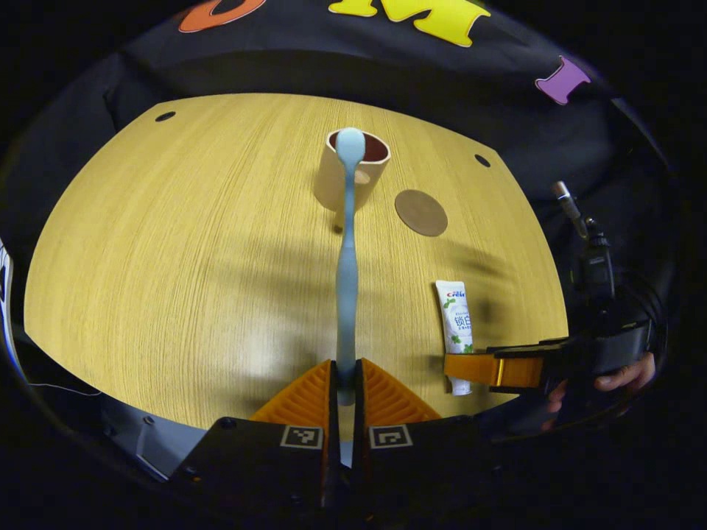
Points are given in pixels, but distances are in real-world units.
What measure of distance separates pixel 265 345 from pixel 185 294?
10.6cm

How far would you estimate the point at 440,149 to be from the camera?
18.10 inches

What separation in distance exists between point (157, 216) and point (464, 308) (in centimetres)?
41.6

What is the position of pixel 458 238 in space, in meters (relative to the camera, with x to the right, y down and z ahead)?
(0.166, -0.047, 0.344)

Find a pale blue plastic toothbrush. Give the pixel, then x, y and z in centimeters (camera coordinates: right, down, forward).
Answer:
(347,272), at (-0.3, 0.5, 12.8)

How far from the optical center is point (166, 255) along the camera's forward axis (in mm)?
210

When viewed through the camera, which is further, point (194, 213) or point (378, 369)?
point (194, 213)

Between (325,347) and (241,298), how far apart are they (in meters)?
0.101

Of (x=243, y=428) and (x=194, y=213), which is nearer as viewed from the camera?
(x=243, y=428)

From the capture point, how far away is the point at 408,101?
0.483 m

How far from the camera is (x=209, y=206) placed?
0.254 m

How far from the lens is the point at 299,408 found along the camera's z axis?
0.283 ft

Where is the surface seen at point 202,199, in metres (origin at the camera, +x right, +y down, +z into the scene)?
(-0.199, -0.101, 0.256)

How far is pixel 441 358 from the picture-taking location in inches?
9.71

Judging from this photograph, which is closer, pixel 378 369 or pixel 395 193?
pixel 378 369

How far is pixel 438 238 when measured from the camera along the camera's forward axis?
331 mm

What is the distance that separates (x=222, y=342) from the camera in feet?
0.627

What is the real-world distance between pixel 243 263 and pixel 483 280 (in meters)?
0.332
